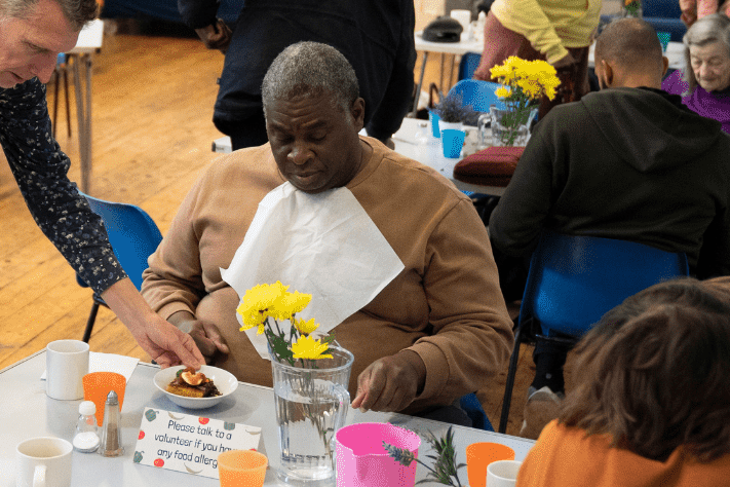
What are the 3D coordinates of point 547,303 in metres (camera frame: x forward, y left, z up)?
(3.42, -0.47, -0.15)

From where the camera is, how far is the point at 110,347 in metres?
4.43

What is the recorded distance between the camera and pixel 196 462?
2.00 metres

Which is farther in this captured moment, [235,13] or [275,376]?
[235,13]

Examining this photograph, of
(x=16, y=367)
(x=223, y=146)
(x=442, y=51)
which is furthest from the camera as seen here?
(x=442, y=51)

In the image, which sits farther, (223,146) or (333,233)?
(223,146)

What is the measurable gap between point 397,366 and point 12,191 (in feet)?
14.4

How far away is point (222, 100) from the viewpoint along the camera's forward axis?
12.3 ft

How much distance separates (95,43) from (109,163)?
2.75ft

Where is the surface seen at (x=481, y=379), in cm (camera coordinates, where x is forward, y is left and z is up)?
(243, -21, -25)

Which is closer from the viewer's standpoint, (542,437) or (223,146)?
(542,437)

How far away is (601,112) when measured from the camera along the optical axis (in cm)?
330

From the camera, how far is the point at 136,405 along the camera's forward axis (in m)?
2.22

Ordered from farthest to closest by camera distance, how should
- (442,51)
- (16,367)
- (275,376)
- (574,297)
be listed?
1. (442,51)
2. (574,297)
3. (16,367)
4. (275,376)

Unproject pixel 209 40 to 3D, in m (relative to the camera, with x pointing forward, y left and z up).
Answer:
(4.01, 0.48, 0.63)

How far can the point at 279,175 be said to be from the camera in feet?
8.49

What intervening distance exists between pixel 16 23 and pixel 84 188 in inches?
164

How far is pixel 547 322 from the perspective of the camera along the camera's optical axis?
3.43m

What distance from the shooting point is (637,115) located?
329cm

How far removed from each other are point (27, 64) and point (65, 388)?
557 mm

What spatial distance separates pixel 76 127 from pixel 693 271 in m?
4.93

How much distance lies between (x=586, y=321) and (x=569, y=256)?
17 centimetres

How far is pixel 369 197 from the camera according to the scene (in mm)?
2473
